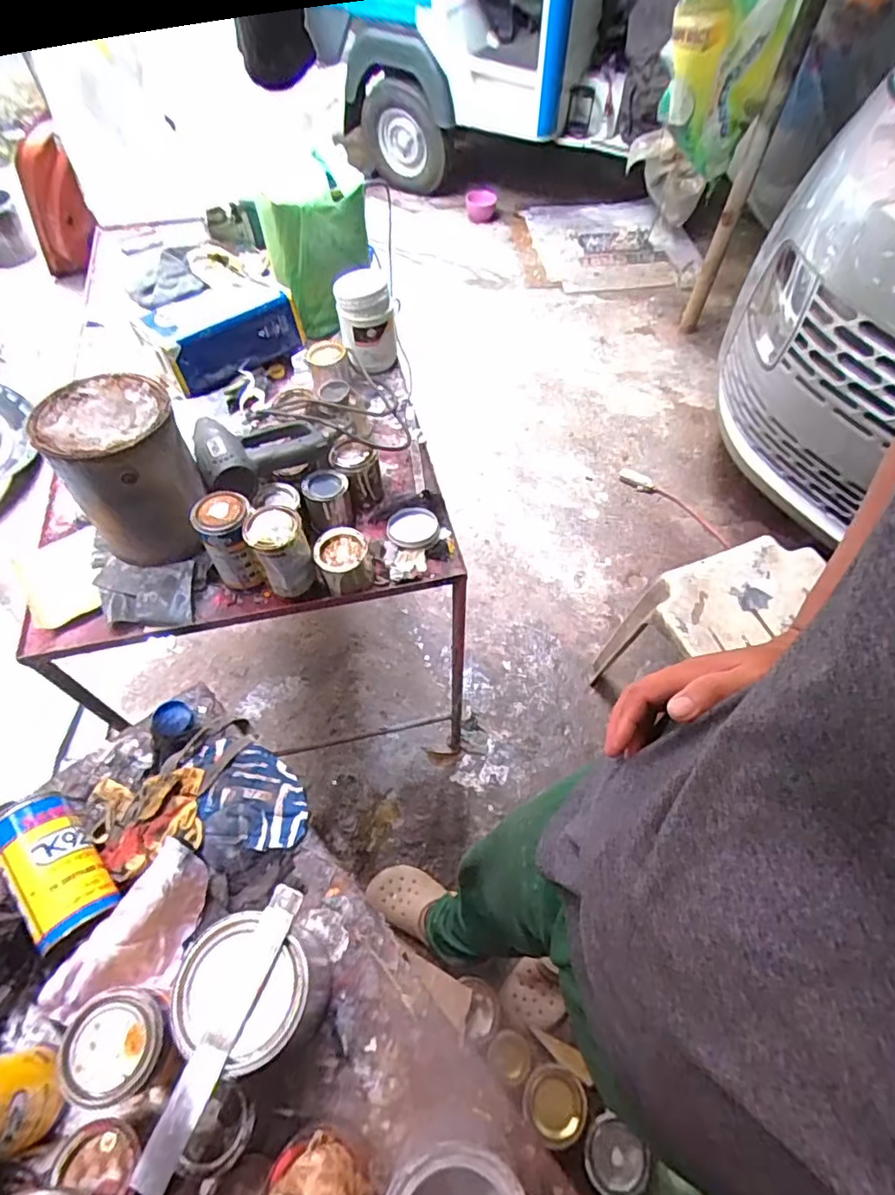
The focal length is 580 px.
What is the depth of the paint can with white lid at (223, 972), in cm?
50.3
